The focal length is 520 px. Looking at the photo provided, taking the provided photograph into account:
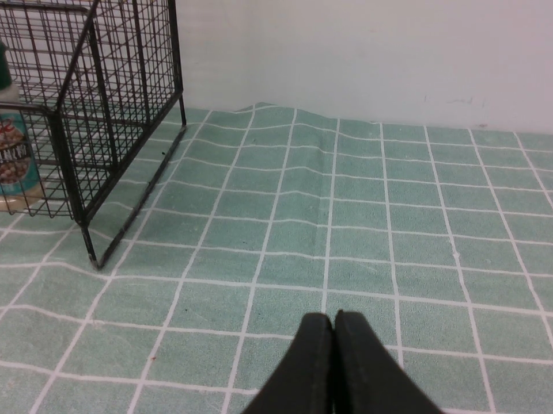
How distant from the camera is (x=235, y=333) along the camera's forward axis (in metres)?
0.325

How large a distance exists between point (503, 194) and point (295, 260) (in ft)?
0.703

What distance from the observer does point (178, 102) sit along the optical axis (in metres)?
0.576

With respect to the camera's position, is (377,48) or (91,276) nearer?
(91,276)

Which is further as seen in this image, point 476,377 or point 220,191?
point 220,191

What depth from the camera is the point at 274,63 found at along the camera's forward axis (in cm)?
55.7

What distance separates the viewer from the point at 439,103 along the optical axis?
0.560m

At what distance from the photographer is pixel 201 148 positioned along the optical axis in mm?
519

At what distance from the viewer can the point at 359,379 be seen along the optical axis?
0.275ft

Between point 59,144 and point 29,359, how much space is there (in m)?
0.124

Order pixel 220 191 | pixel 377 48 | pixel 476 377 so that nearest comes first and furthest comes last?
1. pixel 476 377
2. pixel 220 191
3. pixel 377 48

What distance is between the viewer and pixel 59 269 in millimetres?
372

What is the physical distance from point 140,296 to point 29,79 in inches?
14.47

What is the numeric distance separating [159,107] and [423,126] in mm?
281

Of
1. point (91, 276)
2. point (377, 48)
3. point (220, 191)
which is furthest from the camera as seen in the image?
point (377, 48)

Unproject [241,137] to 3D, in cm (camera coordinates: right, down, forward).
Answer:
(-3.5, -7.1, 53.8)

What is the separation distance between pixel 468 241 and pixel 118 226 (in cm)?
27.3

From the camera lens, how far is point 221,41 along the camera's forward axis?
0.551 metres

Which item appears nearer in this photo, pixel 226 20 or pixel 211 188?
pixel 211 188

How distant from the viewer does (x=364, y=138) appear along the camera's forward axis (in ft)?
1.797

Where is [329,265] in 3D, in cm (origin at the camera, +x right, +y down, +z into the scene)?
(3.8, 4.3, 37.7)

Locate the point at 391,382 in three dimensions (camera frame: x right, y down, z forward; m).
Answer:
(0.019, 0.028, 0.082)
